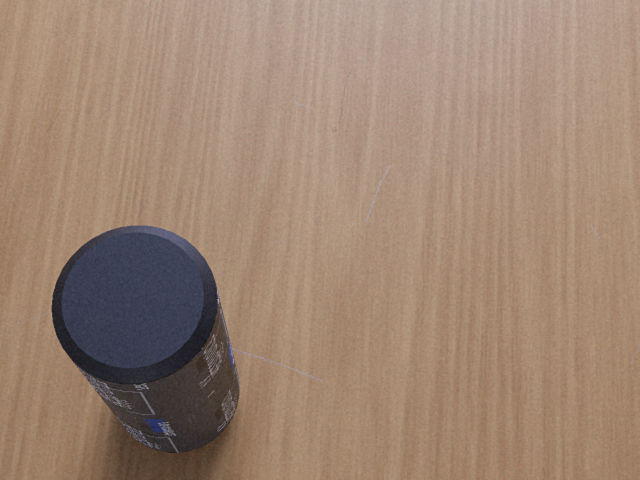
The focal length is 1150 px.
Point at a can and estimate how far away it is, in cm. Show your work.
Position in the image: (149, 335)
Opposite edges: (92, 386), (216, 289)
Size in the image = √((216 − 92)² + (386 − 289)²) = 157 px
True size ≈ 5.3 cm
Distance = focal length × true size / size in the image = 1150 × 5.3 / 157 = 38.8 cm
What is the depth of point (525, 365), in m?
0.495
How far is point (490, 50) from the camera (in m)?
0.548
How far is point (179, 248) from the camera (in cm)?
37.0
